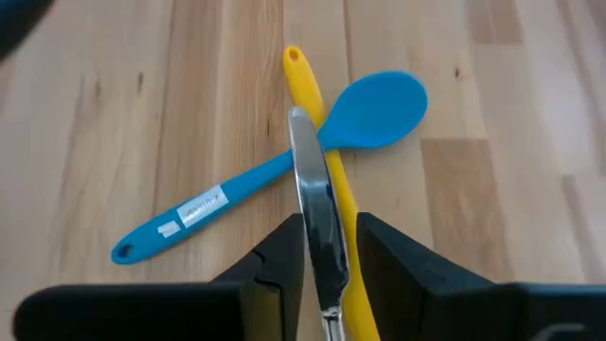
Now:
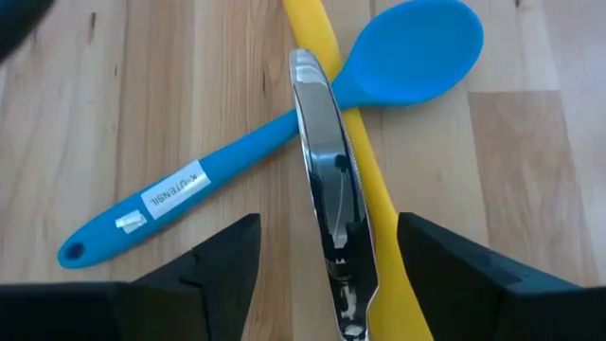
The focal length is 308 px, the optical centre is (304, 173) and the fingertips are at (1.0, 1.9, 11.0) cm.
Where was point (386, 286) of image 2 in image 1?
[356, 281]
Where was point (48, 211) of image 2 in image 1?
[102, 221]
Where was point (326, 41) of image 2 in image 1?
[315, 100]
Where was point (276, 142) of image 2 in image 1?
[276, 174]
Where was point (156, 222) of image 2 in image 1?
[187, 230]
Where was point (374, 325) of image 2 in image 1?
[347, 310]
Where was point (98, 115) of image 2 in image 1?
[143, 150]
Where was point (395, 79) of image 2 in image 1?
[364, 130]
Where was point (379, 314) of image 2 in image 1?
[350, 302]
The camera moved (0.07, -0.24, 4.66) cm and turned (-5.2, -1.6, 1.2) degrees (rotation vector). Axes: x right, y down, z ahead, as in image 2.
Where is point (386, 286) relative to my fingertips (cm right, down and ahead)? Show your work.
Match in image 1: (356, 281)
Lens distortion: small
Corrected for the turn = (356, 281) rotated by (5.2, 1.6, -1.2) degrees = (365, 250)
Disparity in y = 250 − 286 = -36 px
Pixels from centre = 250 − 173 = 77 px
Depth = (focal length × move down − pixels from centre × move ahead) ÷ disparity = (308 × (-0.24) − 77 × 4.66) ÷ (-36) = (-73.92 − 358.82) ÷ (-36) = -432.74 ÷ (-36) = 12.0 cm
Right of the camera = (x − centre x) × depth ÷ focal length = (386 − 304) × 12.0 ÷ 308 = 3.2 cm
Down from the camera = (y − centre y) × depth ÷ focal length = (286 − 173) × 12.0 ÷ 308 = 4.4 cm
Offset = (right, down, depth) − fingertips = (3.2, 4.4, 12.0) − (1.0, 1.9, 11.0) = (2.2, 2.5, 1.0) cm
If I closed now, would that point be between the fingertips? no
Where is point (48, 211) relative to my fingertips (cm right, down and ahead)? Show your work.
Match in image 1: (102, 221)
Lens distortion: small
Corrected for the turn = (102, 221) rotated by (5.2, 1.6, -1.2) degrees = (117, 196)
Disparity in x = 117 − 48 = 69 px
Pixels from centre = 117 − 304 = -187 px
Depth = (focal length × move right − pixels from centre × move ahead) ÷ disparity = (308 × 0.07 − (-187) × 4.66) ÷ 69 = (21.56 − (-871.42)) ÷ 69 = 892.98 ÷ 69 = 12.9 cm
Right of the camera ≈ -10.9 cm
Down from the camera ≈ 1.6 cm
Offset = (right, down, depth) − fingertips = (-10.9, 1.6, 12.9) − (1.0, 1.9, 11.0) = (-11.9, -0.3, 1.9) cm
If I closed now, would that point be between the fingertips? no
